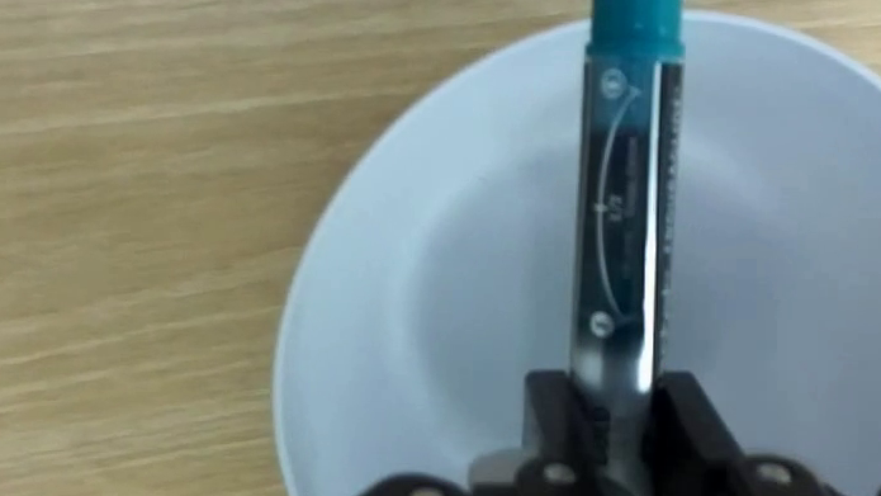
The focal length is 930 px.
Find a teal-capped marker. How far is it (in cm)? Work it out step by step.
Pixel: (631, 52)
Endpoints: (577, 253), (670, 259)
Apparent size = √((670 − 577)² + (259 − 253)²) = 93 px
True size ≈ 1.5 cm
Distance = focal length × true size / apparent size = 930 × 1.5 / 93 = 15.0 cm
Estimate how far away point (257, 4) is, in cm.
22.8
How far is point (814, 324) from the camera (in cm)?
24.7
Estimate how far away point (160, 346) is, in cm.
25.9
